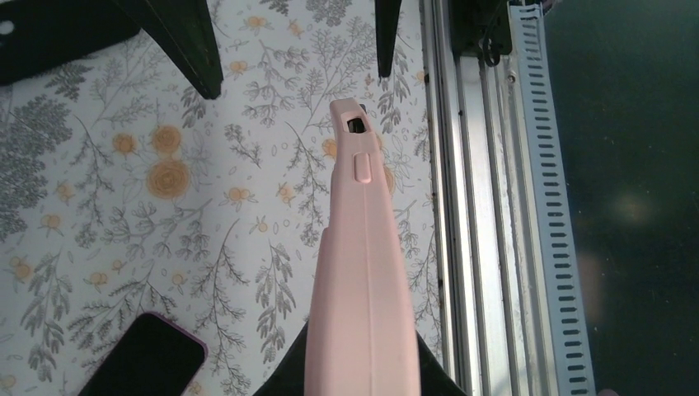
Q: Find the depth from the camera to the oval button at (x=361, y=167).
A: 9.1 centimetres
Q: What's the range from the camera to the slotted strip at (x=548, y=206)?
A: 38.4 centimetres
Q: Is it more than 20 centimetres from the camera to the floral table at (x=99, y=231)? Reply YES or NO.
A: YES
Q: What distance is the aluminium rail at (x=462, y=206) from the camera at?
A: 37.4 centimetres
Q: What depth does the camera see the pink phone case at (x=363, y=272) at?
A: 6.7 centimetres
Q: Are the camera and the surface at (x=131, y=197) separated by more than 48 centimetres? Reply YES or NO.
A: NO
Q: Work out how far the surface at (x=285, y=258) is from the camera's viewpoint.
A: 34.2 centimetres
